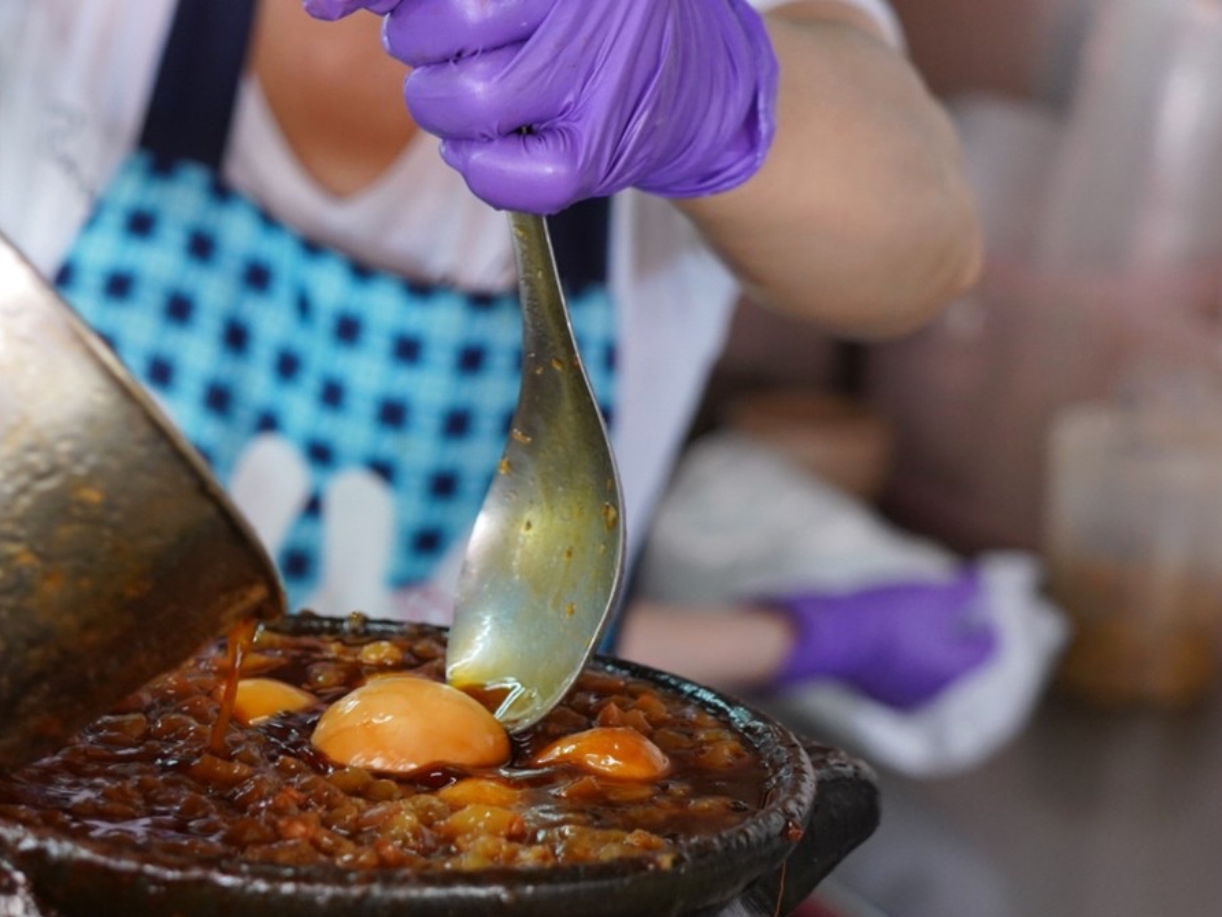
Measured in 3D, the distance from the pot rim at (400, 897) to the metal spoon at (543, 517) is 26 cm.
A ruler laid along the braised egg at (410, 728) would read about 5 cm.
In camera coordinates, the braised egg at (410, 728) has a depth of 80 cm.
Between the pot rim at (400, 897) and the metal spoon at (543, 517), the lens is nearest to the pot rim.
